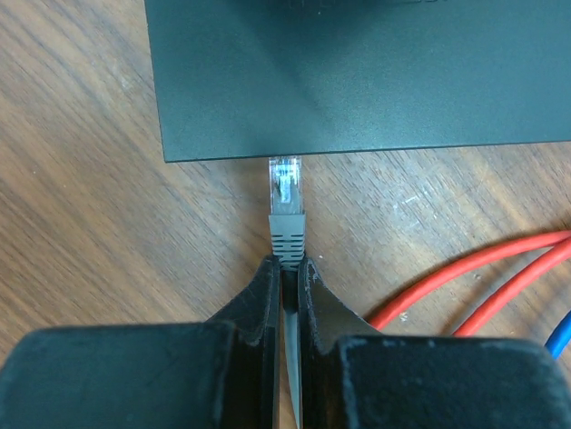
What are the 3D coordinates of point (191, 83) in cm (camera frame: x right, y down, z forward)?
(-2.9, -4.0, 11.0)

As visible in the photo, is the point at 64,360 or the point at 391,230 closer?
the point at 64,360

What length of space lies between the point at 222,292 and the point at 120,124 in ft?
0.264

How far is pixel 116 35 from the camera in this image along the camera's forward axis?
13.5 cm

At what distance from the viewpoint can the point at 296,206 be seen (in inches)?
5.11

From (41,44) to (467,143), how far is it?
0.158m

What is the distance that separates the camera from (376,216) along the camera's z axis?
0.148m

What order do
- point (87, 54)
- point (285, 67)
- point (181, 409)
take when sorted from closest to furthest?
point (181, 409) < point (285, 67) < point (87, 54)

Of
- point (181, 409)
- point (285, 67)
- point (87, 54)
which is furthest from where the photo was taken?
point (87, 54)

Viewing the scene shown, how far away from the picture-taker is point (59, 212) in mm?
150

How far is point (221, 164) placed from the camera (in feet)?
0.474

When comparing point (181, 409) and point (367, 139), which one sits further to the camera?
point (367, 139)

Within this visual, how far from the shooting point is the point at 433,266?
5.98 inches

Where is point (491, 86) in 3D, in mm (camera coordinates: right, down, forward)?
(65, -40, 110)

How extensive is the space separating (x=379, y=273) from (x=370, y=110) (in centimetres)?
7.2

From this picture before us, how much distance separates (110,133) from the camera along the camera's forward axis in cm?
14.2

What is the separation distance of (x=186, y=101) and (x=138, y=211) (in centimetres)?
5.9

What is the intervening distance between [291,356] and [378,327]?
39 millimetres

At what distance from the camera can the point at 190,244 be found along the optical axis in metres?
0.152

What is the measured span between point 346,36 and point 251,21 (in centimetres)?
2.9

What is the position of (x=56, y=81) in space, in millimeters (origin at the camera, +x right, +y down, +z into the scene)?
(-88, -51, 139)

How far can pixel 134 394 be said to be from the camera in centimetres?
3.0

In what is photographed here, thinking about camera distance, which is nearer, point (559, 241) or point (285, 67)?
point (285, 67)
